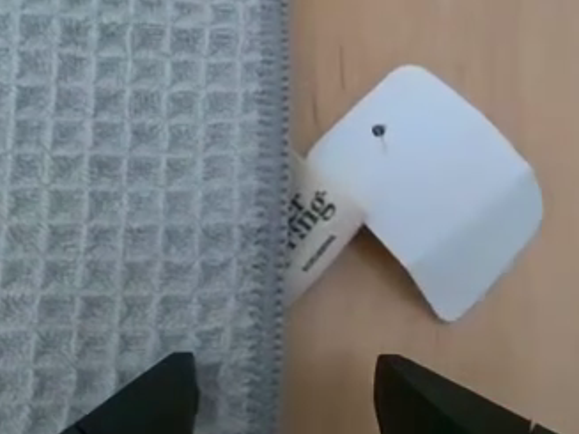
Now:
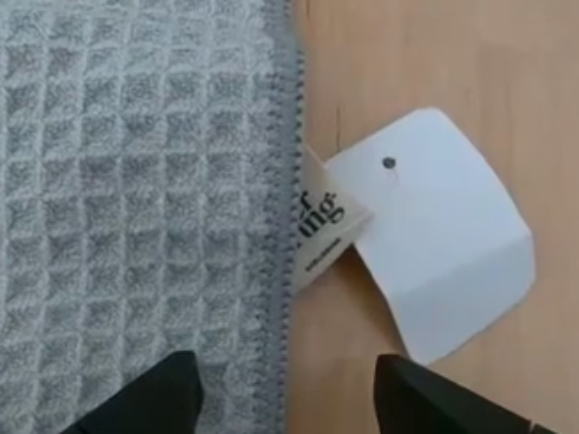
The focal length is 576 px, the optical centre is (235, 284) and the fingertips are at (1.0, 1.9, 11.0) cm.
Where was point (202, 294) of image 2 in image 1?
[196, 294]
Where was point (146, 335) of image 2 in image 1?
[140, 334]
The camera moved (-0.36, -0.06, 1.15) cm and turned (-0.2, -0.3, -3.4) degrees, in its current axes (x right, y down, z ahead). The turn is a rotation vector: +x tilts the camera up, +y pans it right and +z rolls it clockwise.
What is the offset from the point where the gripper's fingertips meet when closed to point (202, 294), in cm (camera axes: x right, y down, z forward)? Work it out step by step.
Match in image 1: (196, 294)
Lens distortion: small, but the parallax is too slight for a reliable depth
Depth by eye ≈ 11.1 cm
Right of the camera = (x - centre x) × depth / focal length = (202 - 235) × 11.1 / 576 = -0.6 cm
Down from the camera = (y - centre y) × depth / focal length = (294 - 284) × 11.1 / 576 = 0.2 cm
From the fingertips = (right, down, depth) - fingertips = (-0.6, 0.2, 11.1) - (1.0, 1.9, 11.0) = (-1.6, -1.7, 0.1) cm
Between the fingers? maybe
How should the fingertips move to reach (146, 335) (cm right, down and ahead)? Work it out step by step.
Match in image 1: (140, 334)
Lens distortion: small, but the parallax is too slight for a reliable depth
Depth by eye ≈ 11.0 cm
Right of the camera = (x - centre x) × depth / focal length = (146 - 235) × 11.0 / 576 = -1.7 cm
Down from the camera = (y - centre y) × depth / focal length = (335 - 284) × 11.0 / 576 = 1.0 cm
From the fingertips = (right, down, depth) - fingertips = (-1.7, 1.0, 11.0) - (1.0, 1.9, 11.0) = (-2.7, -0.9, 0.0) cm
Between the fingers? maybe
